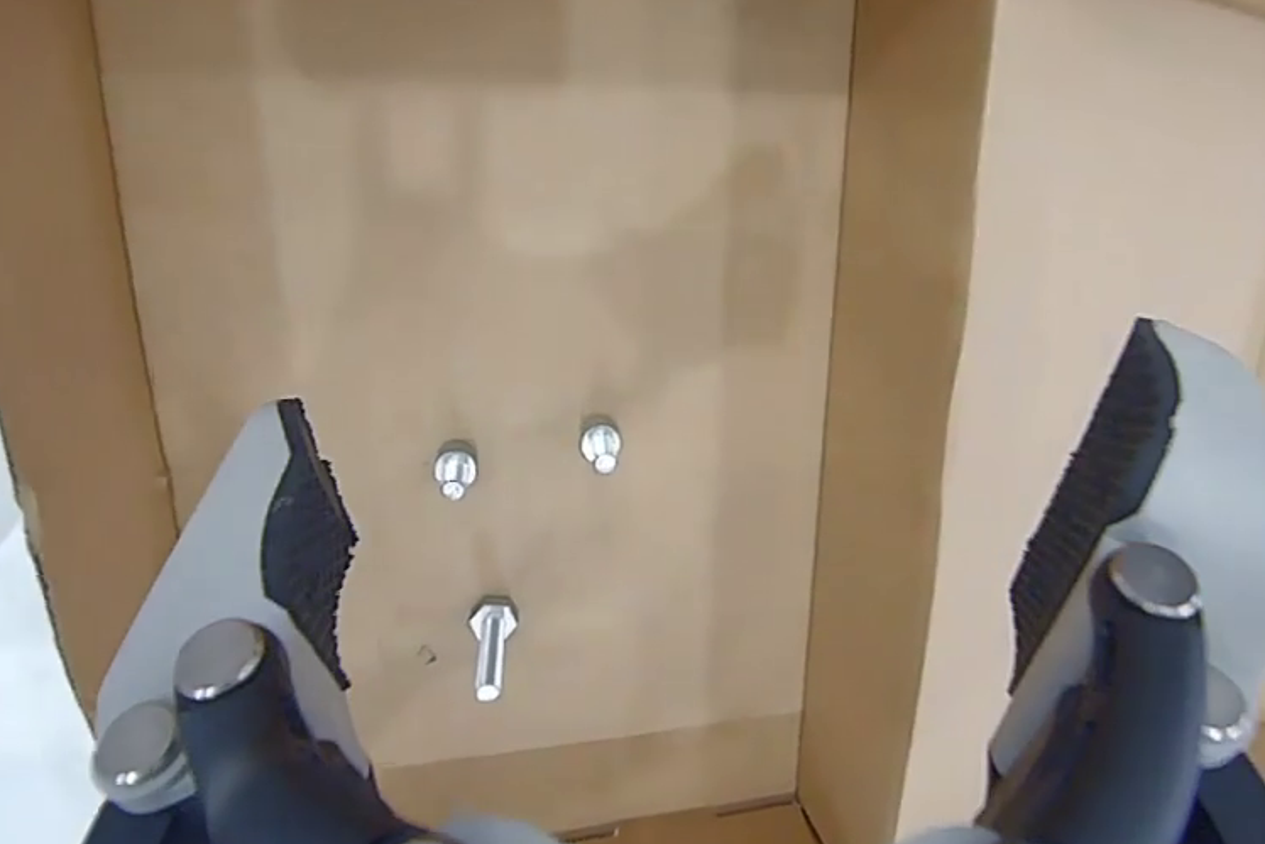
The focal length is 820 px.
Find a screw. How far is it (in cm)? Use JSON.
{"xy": [455, 469], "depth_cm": 24.3}
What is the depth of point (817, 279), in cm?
26.1
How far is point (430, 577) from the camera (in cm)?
26.0
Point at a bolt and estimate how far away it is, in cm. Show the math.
Position in the image: (492, 618)
Edges: (493, 597), (493, 701)
Apparent span = 701 - 597 = 104 px
True span: about 3.4 cm
Depth = focal length * true span / apparent span = 820 * 3.4 / 104 = 26.8 cm
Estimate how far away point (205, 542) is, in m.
0.092
